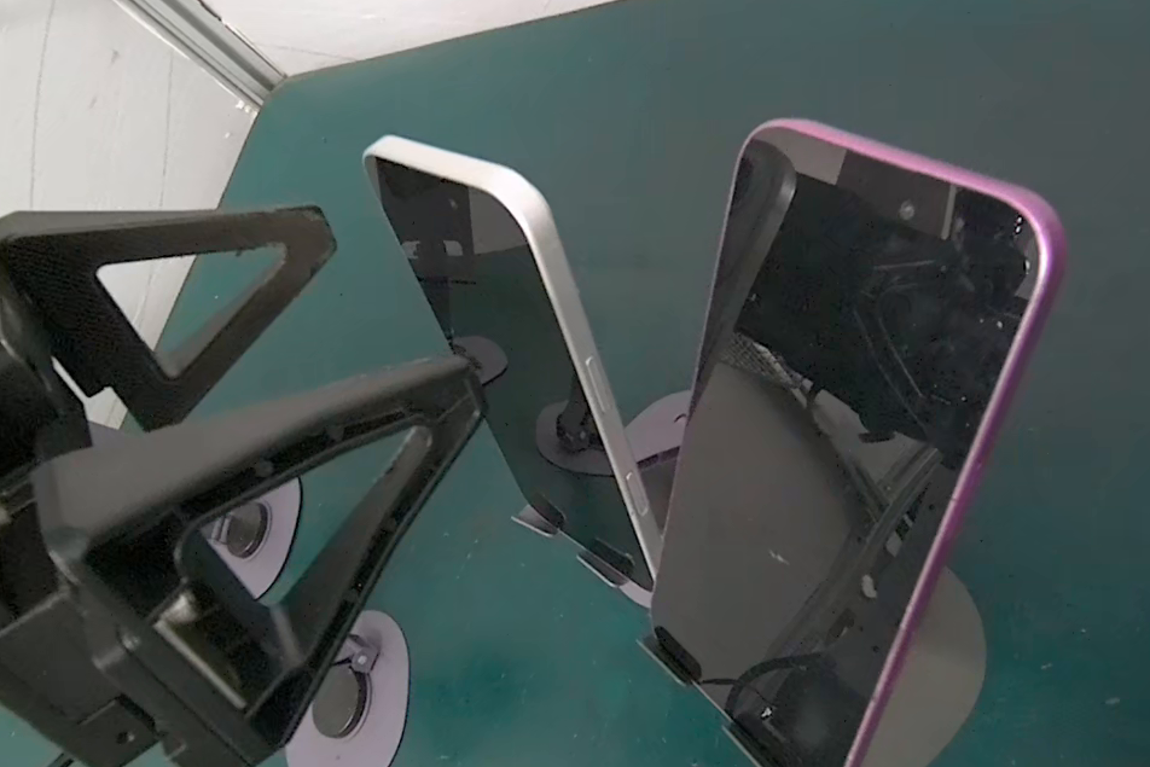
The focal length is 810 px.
Prompt: Is it wrong to say the purple-edged phone at 886,279 isn't to the left of the white-edged phone at 466,213?
Response: no

Prompt: If x-coordinates increased from the right edge toward the left edge, would the white-edged phone at 466,213 have a higher x-coordinate than the purple-edged phone at 886,279?
Response: yes

